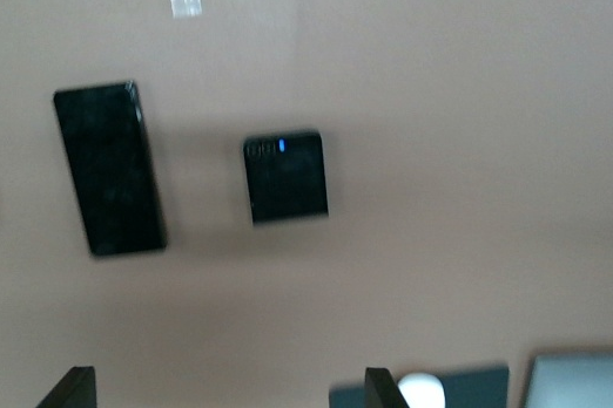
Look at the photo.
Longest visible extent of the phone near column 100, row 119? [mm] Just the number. 152
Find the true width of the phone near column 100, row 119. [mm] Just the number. 72
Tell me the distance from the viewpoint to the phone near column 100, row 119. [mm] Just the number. 389
